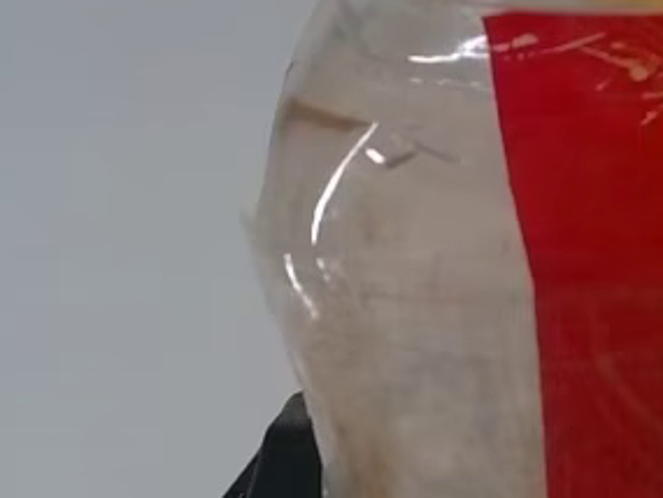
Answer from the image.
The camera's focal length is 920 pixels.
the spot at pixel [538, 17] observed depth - 5.9 cm
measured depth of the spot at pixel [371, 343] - 6.1 cm
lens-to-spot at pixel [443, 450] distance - 6.1 cm
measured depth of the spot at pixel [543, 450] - 5.9 cm
